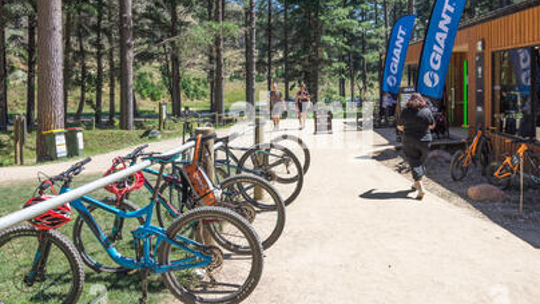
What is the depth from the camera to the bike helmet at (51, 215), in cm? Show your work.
Edge pixels: (24, 207), (70, 207)
Real span across the line of sight ≈ 32.7 cm
Span in pixels = 70 - 24 = 46 px
Focal length ≈ 480 px
Depth = focal length * real span / span in pixels = 480 * 32.7 / 46 = 341.2 cm
